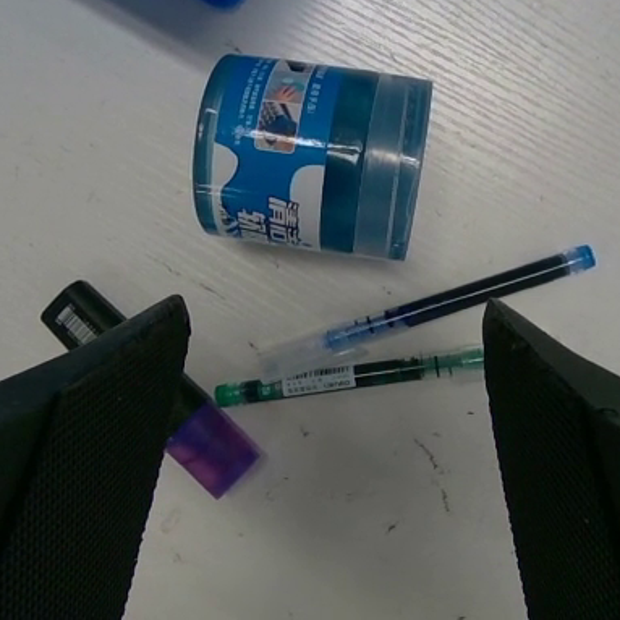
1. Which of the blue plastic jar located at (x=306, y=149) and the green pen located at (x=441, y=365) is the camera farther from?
The green pen.
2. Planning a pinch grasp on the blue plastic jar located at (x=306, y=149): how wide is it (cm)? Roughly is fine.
7 centimetres.
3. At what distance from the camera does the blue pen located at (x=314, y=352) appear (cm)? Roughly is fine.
26 centimetres.
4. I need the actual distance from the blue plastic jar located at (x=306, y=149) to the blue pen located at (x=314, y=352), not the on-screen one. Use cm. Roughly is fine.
10 centimetres.
